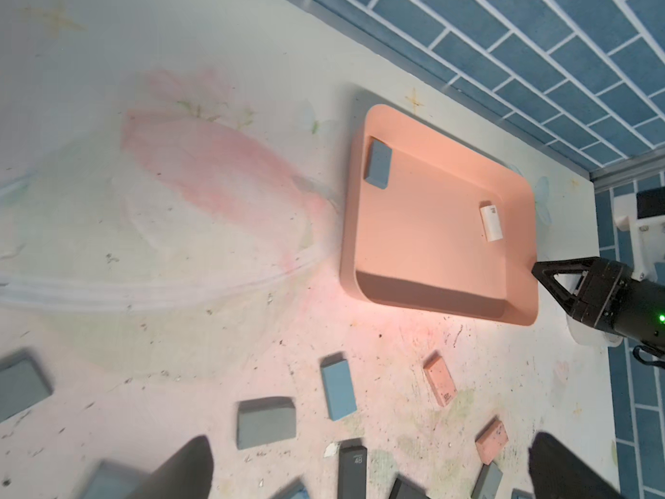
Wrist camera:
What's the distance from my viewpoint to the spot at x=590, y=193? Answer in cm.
Its depth is about 58 centimetres.
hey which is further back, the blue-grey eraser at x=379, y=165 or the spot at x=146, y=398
The blue-grey eraser at x=379, y=165 is deeper.
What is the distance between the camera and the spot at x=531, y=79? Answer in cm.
It's 43 centimetres away.
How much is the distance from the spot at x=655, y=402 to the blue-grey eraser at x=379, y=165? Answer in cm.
My estimate is 63 centimetres.
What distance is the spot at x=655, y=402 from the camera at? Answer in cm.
Approximately 49 centimetres.
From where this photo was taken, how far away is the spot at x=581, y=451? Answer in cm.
Estimated at 45 centimetres.
